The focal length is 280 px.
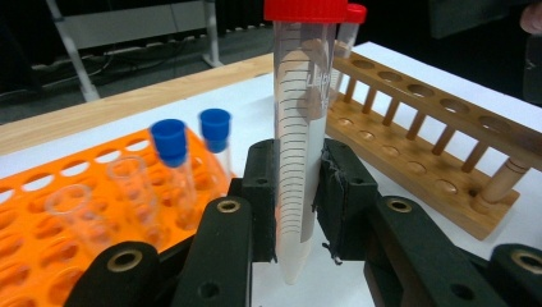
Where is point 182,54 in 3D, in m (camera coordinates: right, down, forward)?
(-0.623, -0.699, 1.941)

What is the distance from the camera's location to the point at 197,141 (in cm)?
22.9

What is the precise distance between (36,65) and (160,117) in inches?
76.07

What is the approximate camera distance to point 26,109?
54.70 inches

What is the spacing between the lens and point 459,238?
0.228 meters

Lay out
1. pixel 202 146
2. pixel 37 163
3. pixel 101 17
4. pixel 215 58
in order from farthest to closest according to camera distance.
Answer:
pixel 215 58
pixel 101 17
pixel 37 163
pixel 202 146

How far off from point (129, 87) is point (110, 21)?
0.350 m

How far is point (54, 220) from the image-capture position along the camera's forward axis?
0.549ft

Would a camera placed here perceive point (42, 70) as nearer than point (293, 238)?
No

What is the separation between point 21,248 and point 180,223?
8.5 centimetres

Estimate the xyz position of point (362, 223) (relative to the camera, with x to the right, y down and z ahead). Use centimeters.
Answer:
(2.3, 1.7, 6.9)

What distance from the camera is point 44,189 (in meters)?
0.182

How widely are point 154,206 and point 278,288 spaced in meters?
0.103

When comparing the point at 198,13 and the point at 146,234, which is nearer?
the point at 146,234

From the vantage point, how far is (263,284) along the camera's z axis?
19.1 centimetres

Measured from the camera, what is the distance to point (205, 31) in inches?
84.42

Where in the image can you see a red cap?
(307,10)

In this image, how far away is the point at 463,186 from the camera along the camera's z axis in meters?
0.251

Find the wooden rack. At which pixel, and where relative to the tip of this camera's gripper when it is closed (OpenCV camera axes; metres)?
[435,147], offset (0.158, -0.014, 0.168)
